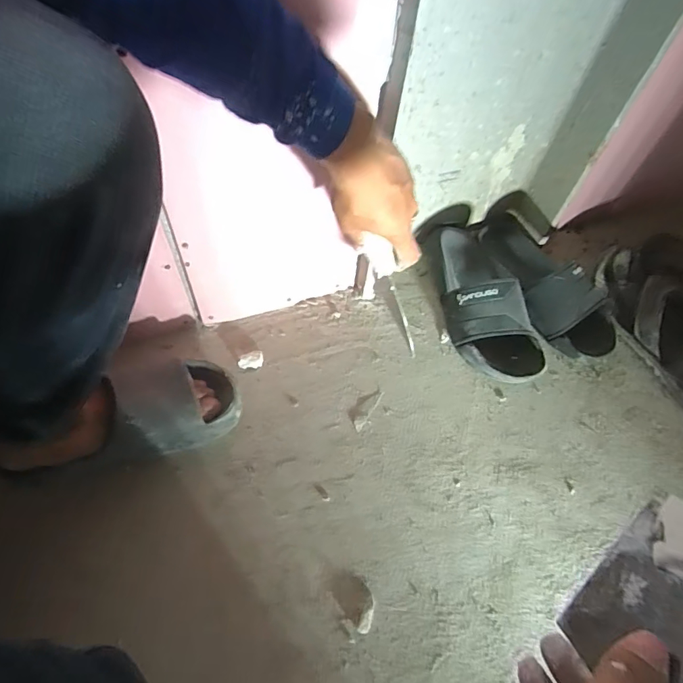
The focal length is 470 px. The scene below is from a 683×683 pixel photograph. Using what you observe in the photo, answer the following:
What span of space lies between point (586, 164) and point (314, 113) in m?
0.483

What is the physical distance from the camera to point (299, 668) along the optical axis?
458 millimetres

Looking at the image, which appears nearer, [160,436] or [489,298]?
[160,436]

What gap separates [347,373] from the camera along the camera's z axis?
639 mm

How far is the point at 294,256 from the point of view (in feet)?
2.012

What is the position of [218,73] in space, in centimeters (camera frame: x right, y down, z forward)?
(-7.5, -16.3, 28.4)

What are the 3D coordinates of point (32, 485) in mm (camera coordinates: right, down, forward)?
(-342, 160, 516)

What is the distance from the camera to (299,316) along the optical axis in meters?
0.680

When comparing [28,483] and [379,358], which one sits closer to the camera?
[28,483]

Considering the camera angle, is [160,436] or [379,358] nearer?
[160,436]

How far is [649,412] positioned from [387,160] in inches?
20.57

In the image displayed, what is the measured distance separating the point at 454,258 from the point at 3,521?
0.667 m

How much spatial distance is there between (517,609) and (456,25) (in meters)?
0.618

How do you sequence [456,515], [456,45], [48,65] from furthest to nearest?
[456,515] → [456,45] → [48,65]

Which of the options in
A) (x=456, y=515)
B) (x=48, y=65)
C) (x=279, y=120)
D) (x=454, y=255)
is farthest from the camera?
(x=454, y=255)

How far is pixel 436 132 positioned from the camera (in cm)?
58.4

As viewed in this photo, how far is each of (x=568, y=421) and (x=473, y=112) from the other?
420 millimetres

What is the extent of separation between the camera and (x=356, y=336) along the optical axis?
67.0 cm

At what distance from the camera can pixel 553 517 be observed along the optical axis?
0.556m

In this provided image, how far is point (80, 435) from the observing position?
0.482 m

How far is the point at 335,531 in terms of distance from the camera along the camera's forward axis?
20.95 inches

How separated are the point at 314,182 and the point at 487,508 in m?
0.430

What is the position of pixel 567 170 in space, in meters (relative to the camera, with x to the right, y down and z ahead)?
(0.321, -0.243, 0.664)
